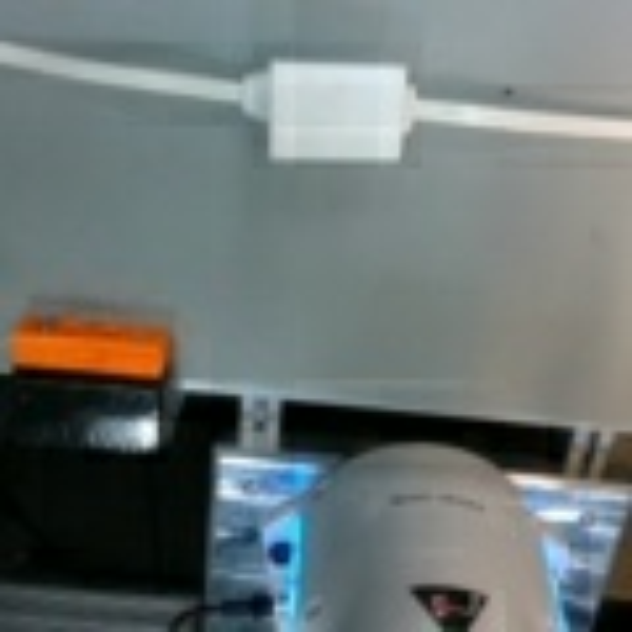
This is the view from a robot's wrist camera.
What's the straight distance from the orange block at pixel (92, 344) over to the surface at (292, 13)? [inches] Roughly is fine. 6 inches.
Estimate depth: the orange block at pixel (92, 344). [inches] Roughly is fine. 12 inches.
What's the camera's distance to the switch at pixel (334, 113)? [inches] Roughly is fine. 10 inches.
